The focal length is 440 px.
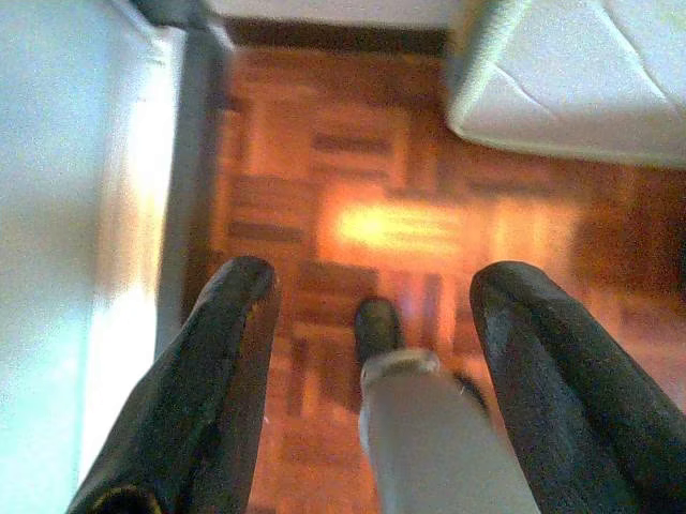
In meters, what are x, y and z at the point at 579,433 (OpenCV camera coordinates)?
(0.034, 0.026, 0.063)

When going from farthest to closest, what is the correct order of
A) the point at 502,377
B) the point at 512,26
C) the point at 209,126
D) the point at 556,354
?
the point at 209,126 > the point at 512,26 > the point at 502,377 > the point at 556,354

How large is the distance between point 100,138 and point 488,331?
561 mm

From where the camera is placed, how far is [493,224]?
2.171ft

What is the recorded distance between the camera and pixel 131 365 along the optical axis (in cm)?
60.9

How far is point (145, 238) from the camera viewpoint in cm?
58.8

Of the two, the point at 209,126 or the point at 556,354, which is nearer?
the point at 556,354

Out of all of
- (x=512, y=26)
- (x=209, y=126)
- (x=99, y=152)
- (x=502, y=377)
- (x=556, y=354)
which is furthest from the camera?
(x=209, y=126)

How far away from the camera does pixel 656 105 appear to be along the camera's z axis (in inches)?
15.76

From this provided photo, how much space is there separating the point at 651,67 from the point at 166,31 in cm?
55.0

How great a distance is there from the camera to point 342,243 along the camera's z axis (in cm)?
67.9

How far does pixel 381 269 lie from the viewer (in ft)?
2.215

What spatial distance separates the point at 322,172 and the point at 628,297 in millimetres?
502

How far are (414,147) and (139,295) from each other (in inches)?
17.79

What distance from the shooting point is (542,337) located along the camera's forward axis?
7.2 cm

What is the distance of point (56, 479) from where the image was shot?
55.1cm

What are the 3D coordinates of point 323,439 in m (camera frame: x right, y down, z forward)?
(-0.036, 0.284, 0.674)

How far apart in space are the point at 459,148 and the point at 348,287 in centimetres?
27.1

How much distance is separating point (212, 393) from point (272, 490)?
0.715 metres

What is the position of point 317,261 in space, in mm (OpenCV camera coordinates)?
(-45, 8, 682)

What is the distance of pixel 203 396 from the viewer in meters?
0.060

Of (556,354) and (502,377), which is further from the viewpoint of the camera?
(502,377)
